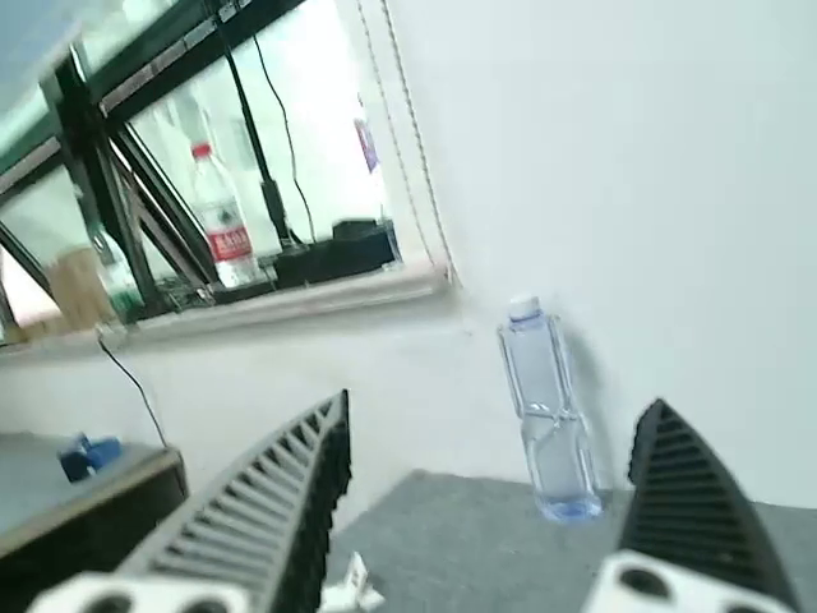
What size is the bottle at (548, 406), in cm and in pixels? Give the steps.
Physical span ~ 21.5 cm
Endpoints: (524, 301), (574, 517)
Span in the image = sqrt((574 - 524)**2 + (517 - 301)**2) = 222 px
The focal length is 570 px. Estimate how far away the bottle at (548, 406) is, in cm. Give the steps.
Distance from the camera = focal length * physical span / span in the image = 570 * 21.5 / 222 = 55.2 cm
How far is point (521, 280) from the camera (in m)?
0.60
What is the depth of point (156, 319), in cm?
106.3
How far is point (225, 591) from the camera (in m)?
0.07
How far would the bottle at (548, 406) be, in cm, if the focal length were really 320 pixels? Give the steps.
Distance from the camera = focal length * physical span / span in the image = 320 * 21.5 / 222 = 31.0 cm
